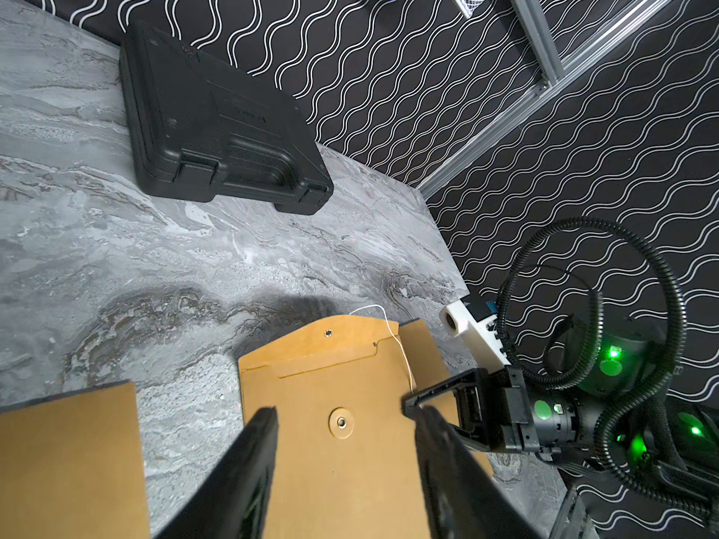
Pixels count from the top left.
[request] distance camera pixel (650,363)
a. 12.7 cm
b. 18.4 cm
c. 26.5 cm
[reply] c.
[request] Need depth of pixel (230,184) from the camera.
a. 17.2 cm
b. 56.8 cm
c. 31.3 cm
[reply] c.
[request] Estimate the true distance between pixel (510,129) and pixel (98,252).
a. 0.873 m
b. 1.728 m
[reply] a.
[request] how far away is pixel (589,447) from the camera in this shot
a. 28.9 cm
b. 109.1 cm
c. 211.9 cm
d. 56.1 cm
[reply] a.
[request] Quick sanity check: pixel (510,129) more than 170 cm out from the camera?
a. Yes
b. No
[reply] b.
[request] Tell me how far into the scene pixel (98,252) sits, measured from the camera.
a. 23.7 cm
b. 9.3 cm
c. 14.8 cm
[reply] a.
